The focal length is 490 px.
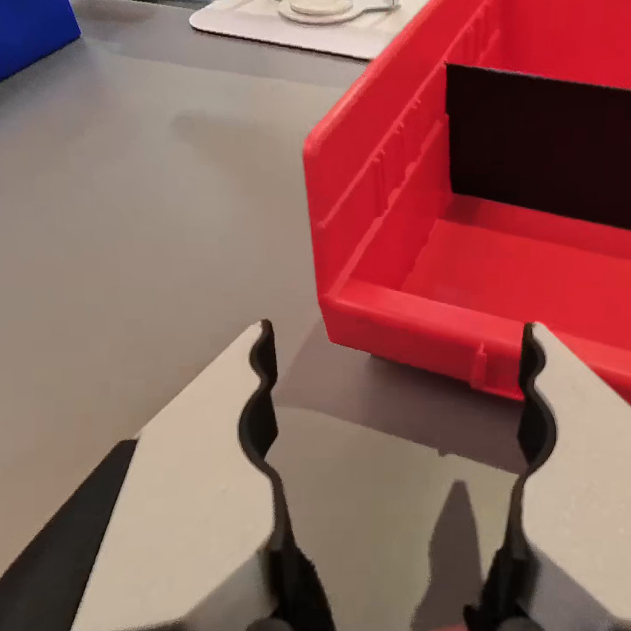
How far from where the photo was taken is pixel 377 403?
0.692 feet

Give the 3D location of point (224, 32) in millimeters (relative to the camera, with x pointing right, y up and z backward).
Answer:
(-75, 257, -512)

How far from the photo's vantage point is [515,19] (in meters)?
0.336

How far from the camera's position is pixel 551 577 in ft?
0.191

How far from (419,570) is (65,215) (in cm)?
29.5

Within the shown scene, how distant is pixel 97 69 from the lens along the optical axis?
1.589ft

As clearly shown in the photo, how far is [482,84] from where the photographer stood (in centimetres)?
24.5

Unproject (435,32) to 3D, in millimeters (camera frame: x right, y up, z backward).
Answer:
(59, 130, -237)

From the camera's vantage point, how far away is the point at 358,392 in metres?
0.217

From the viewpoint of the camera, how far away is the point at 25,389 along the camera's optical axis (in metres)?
0.245

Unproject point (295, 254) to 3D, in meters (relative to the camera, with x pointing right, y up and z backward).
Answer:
(-0.007, 0.032, -0.288)

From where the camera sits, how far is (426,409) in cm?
20.5

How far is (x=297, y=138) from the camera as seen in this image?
1.231 ft
